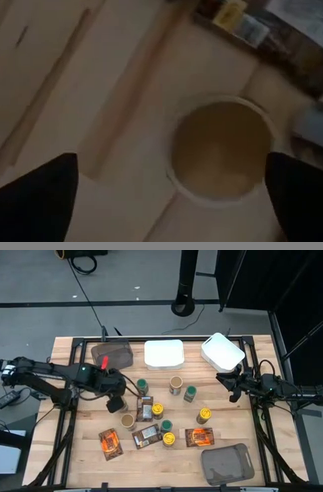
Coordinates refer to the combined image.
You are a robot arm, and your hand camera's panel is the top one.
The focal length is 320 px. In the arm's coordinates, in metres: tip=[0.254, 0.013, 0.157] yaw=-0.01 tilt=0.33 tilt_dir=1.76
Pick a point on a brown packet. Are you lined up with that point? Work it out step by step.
Brown packet: at (287, 14)
Where the gripper would land: (171, 131)
Error right in the picture ≈ 0.088 m
Error up in the picture ≈ 0.091 m
Picture right, in the arm's axes = (cos(yaw), sin(yaw)) = (cos(-0.01), sin(-0.01)) = (1.000, -0.010)
Picture up, in the arm's axes = (-sin(yaw), cos(yaw)) = (0.010, 1.000)
Move = error right × picture right + error up × picture up = 0.088 × (1.000, -0.010) + 0.091 × (0.010, 1.000) = (0.089, 0.090) m
Goal = tip + move = (0.254, 0.013) + (0.089, 0.090) = (0.343, 0.103) m
Length of the move = √(0.089² + 0.090²) = 0.127 m
Lined up (within 0.02 m)? 0.127 ≥ 0.02, so no
